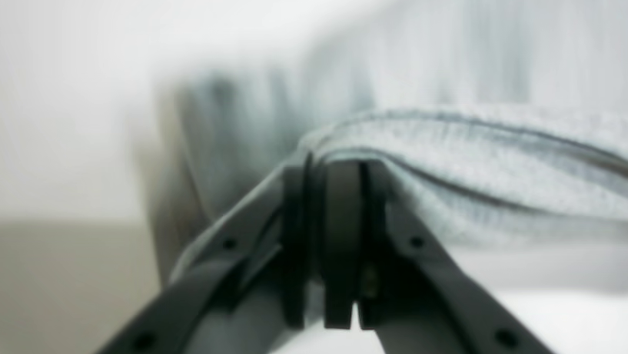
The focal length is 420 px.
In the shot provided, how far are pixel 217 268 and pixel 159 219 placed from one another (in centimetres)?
15.3

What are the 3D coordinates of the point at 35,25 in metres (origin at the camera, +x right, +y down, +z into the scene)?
(-0.158, -0.086, 0.248)

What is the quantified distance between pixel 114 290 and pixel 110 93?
10.9cm

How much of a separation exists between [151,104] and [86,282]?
0.100 meters

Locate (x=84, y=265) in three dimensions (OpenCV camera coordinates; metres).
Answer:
(-0.114, 0.044, 0.208)

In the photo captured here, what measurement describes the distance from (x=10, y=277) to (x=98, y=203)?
52mm

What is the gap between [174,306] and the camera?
69 mm

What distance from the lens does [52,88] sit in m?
0.237

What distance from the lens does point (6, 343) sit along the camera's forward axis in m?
0.192

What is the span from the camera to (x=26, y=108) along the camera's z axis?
0.231 m

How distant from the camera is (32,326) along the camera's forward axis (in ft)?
0.642

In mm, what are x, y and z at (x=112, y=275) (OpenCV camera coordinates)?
(-100, 49, 208)

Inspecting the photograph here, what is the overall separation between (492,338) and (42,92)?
256 millimetres

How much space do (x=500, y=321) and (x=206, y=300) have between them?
4.8cm

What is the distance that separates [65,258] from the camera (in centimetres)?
20.8

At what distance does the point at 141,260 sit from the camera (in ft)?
0.696

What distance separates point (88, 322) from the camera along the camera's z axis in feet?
0.653

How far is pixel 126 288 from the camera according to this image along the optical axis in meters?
0.207
